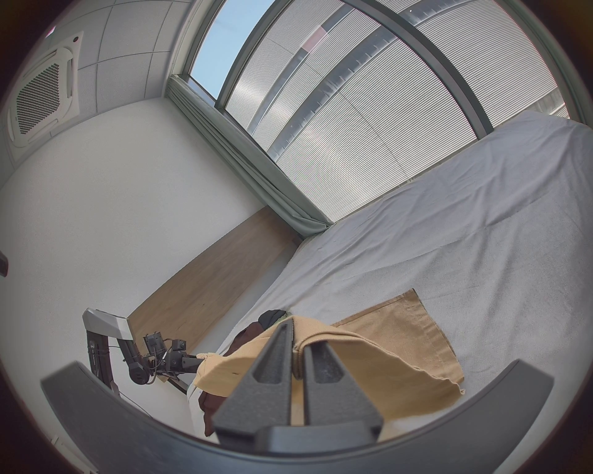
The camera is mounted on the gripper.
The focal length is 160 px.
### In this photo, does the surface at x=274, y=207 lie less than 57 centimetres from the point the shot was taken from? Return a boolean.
false

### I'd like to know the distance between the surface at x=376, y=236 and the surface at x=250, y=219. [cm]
around 98.8 centimetres

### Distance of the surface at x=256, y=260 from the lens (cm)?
around 117.7 centimetres

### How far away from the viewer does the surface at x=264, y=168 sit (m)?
around 1.244 metres

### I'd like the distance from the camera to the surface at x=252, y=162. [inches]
around 49.3 inches

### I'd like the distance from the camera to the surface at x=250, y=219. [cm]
around 130.1 centimetres

